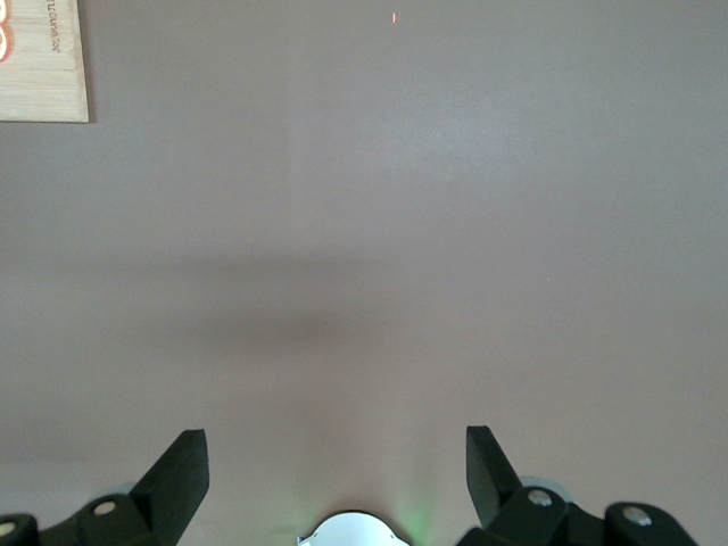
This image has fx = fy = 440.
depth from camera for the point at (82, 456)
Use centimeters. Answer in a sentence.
From the viewpoint of this photo, the point at (82, 456) is 70.8 centimeters away.
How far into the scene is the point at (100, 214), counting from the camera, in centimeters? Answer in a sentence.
From the lens, the point at (100, 214) is about 62.4 centimeters away.
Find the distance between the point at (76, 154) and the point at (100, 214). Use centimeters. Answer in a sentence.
The vector from the point at (76, 154) to the point at (100, 214) has a length of 8.7 centimeters.
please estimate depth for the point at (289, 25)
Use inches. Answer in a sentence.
The point at (289, 25) is at a depth of 22.4 inches.
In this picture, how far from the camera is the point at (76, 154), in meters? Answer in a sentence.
From the lens, the point at (76, 154) is about 0.607 meters away.
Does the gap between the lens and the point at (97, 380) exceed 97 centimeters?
No
